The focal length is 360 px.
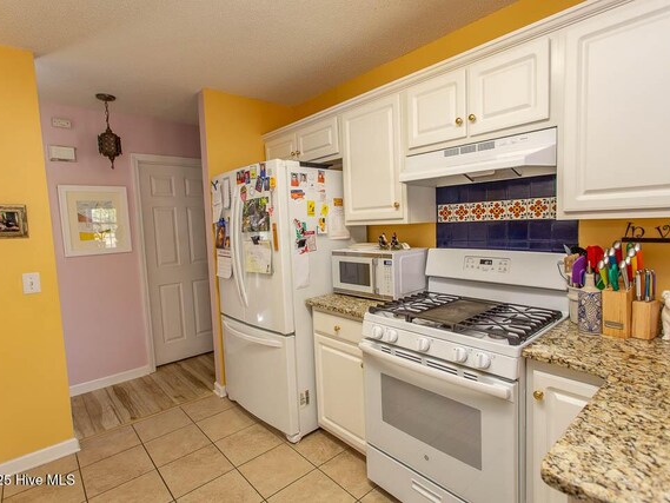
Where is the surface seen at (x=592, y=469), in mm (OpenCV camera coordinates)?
(482, 407, 669)

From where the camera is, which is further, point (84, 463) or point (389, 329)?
point (84, 463)

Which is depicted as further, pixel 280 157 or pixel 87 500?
pixel 280 157

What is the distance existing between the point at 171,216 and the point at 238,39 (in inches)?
82.1

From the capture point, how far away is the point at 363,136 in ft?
6.99

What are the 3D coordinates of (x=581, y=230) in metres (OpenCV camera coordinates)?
(1.11, -0.10, 1.61)

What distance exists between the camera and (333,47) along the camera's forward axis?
2.21 m

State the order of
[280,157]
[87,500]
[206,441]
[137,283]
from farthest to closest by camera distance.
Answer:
1. [137,283]
2. [280,157]
3. [206,441]
4. [87,500]

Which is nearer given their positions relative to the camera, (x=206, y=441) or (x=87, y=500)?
(x=87, y=500)

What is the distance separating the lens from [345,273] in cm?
223

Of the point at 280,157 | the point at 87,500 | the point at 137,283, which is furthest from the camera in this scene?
the point at 137,283

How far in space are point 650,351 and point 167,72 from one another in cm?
293

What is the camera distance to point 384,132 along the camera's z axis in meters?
2.01

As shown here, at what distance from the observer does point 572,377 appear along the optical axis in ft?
3.86

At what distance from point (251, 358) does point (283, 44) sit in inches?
78.2

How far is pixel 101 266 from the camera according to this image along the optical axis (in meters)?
3.22

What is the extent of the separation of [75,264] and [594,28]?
3709 millimetres

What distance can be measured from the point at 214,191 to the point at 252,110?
32.6 inches

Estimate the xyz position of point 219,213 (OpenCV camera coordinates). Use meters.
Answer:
(-0.81, -0.27, 2.59)

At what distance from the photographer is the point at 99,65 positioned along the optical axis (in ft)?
7.61

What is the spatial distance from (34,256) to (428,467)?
94.6 inches

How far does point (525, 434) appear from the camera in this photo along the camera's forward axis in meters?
1.30

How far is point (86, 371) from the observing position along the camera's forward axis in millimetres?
3176
